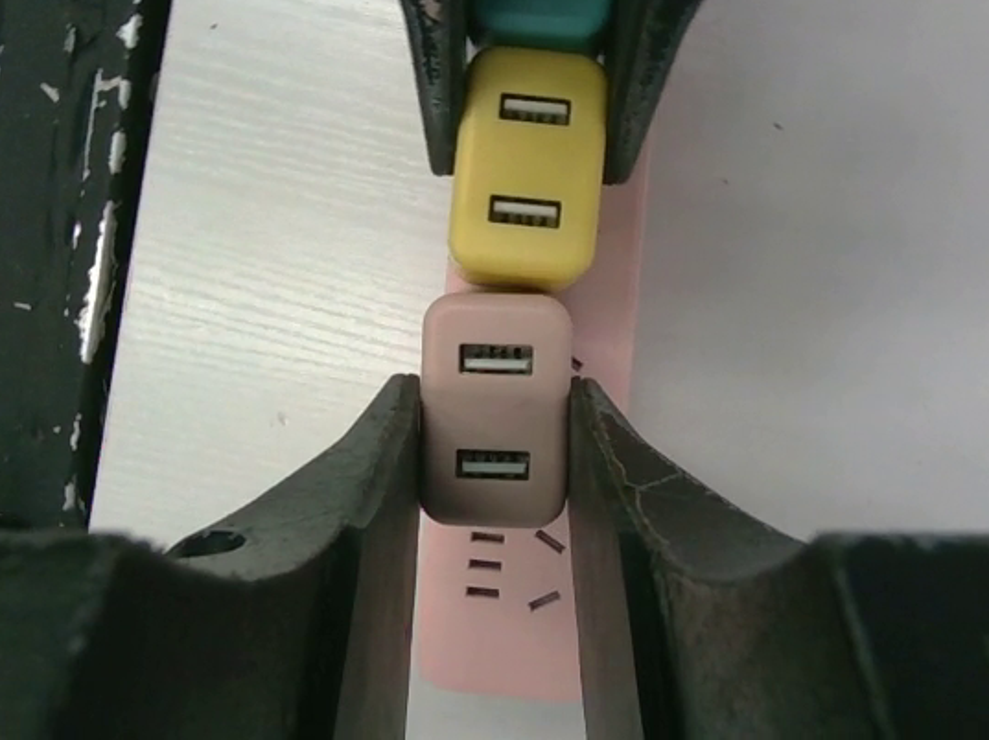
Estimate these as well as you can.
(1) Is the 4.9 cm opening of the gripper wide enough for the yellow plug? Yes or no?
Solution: yes
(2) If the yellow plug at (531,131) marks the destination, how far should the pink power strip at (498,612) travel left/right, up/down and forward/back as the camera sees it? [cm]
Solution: right by 1 cm, up by 10 cm, back by 5 cm
